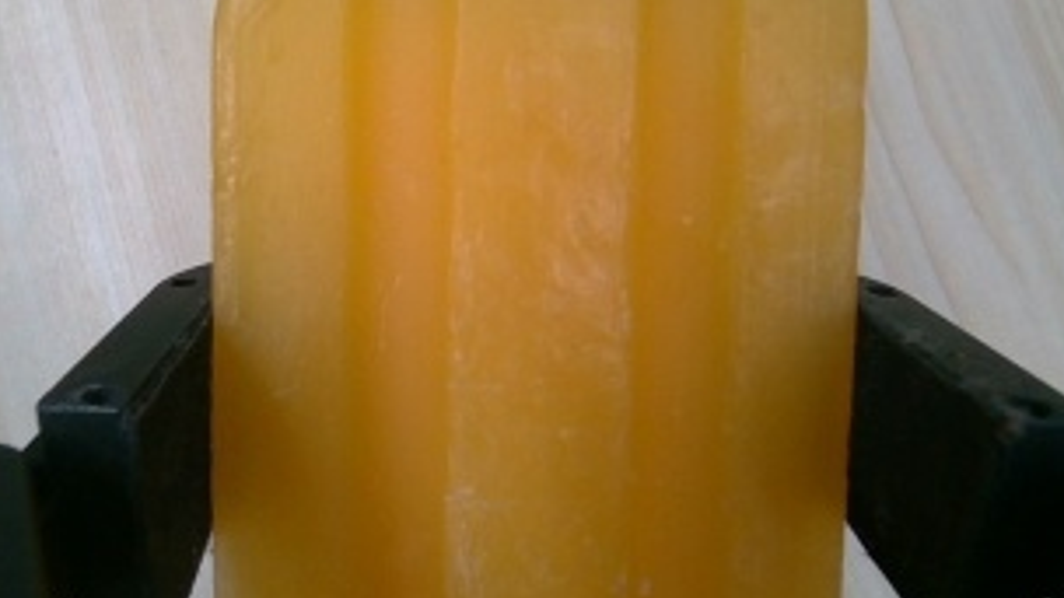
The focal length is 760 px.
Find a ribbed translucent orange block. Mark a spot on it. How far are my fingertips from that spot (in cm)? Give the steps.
Where the fingertips would meet: at (503, 292), depth ≈ 11.2 cm
Ribbed translucent orange block: at (540, 302), depth ≈ 7.4 cm
Forward = object depth − fingertip depth = 7.4 − 11.2 = -3.8 cm
Right of the fingertips ≈ 0.1 cm
Down from the fingertips ≈ -0.1 cm
Total distance = √(forward² + right² + down²) = √((-3.8)² + 0.1² + (-0.1)²) = 3.8 cm
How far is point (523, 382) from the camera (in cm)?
7.4
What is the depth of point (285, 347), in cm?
7.6
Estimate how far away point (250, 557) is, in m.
0.077
